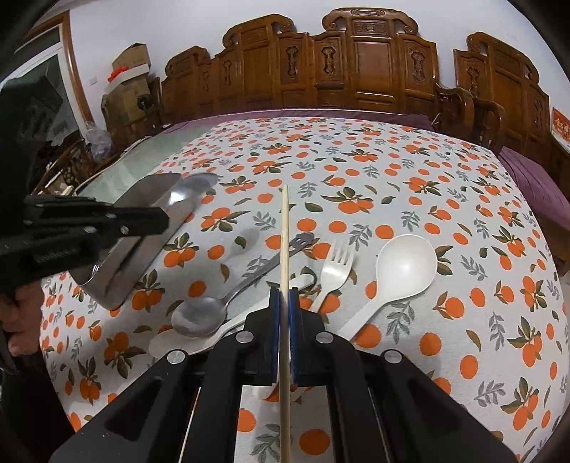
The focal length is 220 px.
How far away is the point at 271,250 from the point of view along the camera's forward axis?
0.225 m

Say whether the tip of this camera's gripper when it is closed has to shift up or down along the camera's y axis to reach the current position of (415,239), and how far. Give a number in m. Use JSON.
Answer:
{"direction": "up", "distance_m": 0.037}

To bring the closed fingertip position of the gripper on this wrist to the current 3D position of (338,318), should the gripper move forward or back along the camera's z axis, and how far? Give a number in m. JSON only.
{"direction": "forward", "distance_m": 0.035}

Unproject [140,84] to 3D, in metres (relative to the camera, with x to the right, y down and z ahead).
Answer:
(-1.308, -1.420, 1.288)

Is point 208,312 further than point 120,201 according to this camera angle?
No

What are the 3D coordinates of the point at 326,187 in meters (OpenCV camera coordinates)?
(0.059, -0.072, 0.289)

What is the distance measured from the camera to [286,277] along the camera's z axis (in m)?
0.129

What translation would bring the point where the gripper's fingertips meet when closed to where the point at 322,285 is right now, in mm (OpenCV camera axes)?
(33, 2, 56)

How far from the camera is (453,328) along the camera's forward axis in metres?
0.132

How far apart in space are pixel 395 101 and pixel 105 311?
1.295 m

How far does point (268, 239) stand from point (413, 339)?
173 mm

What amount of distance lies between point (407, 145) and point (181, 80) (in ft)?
6.003

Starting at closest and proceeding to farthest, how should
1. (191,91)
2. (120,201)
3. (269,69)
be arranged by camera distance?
(120,201), (269,69), (191,91)

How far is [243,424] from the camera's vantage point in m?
0.113

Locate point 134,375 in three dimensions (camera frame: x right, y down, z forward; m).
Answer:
(-0.141, 0.127, 0.141)

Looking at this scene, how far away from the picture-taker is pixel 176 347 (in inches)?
6.25

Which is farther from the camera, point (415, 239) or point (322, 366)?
point (415, 239)

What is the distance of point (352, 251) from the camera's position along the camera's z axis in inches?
8.15

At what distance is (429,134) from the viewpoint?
0.405 metres

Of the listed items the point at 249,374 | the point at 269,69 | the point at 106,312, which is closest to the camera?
the point at 249,374

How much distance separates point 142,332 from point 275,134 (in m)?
0.467

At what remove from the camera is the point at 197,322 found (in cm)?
16.1

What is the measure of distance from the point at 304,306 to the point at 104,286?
21.4cm

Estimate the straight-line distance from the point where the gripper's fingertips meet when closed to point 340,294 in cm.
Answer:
6.9

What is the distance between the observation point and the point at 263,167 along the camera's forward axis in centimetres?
35.7

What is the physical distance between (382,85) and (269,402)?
1.261m
